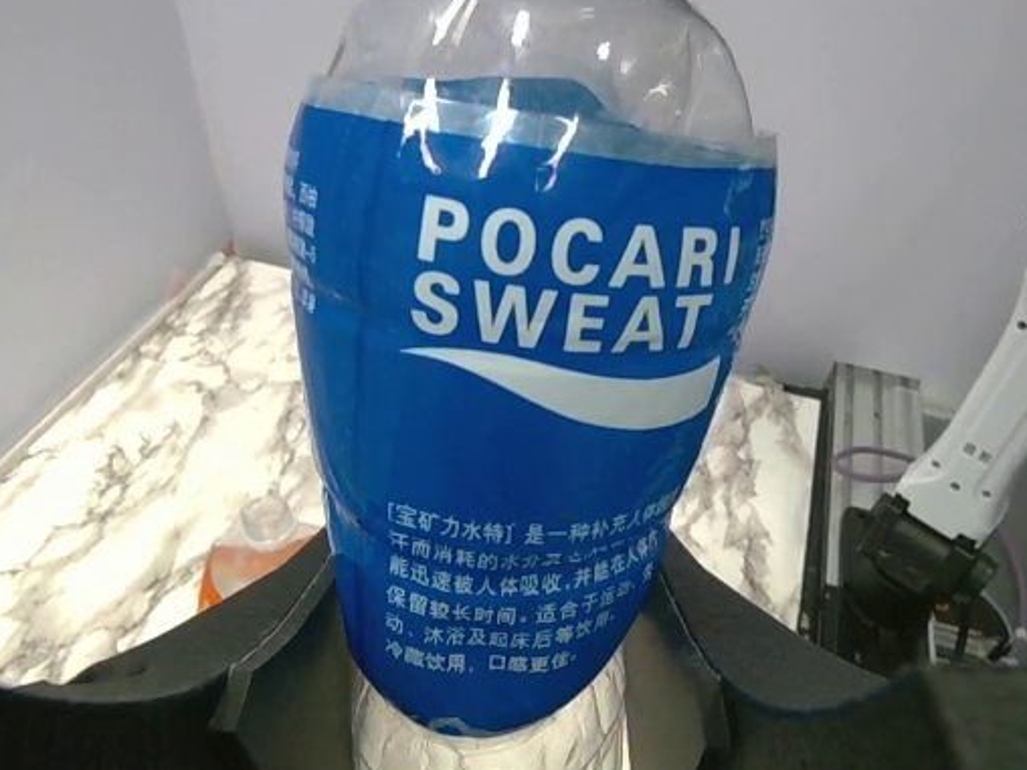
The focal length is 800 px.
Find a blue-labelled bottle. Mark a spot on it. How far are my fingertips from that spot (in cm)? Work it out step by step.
Where the fingertips would meet: at (500, 520), depth ≈ 14.9 cm
Blue-labelled bottle: at (532, 172), depth ≈ 7.2 cm
Ahead = object depth − fingertip depth = 7.2 − 14.9 = -7.7 cm
Right of the fingertips ≈ 0.6 cm
Down from the fingertips ≈ -4.1 cm
Distance = √(ahead² + right² + down²) = √((-7.7)² + 0.6² + (-4.1)²) = 8.7 cm
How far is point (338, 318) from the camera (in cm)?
8.4
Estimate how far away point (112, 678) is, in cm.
7.0
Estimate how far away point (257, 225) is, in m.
0.984
